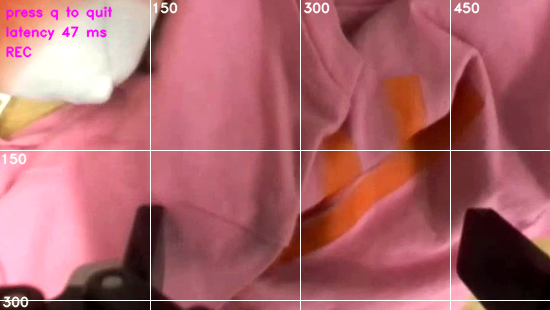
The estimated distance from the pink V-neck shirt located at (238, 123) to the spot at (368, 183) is 4.9 centimetres.
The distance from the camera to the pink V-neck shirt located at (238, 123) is 16.5 centimetres.
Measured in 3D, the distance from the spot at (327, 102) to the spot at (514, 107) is 6.3 centimetres.
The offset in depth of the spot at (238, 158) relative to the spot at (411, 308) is -2.7 centimetres.
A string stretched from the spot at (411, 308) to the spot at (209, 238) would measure 7.6 centimetres.
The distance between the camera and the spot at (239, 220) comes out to 16.4 centimetres.
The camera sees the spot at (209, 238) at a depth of 16.3 centimetres.
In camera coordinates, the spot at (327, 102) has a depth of 16.7 centimetres.
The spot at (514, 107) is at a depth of 18.5 centimetres.
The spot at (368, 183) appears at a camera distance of 18.5 centimetres.
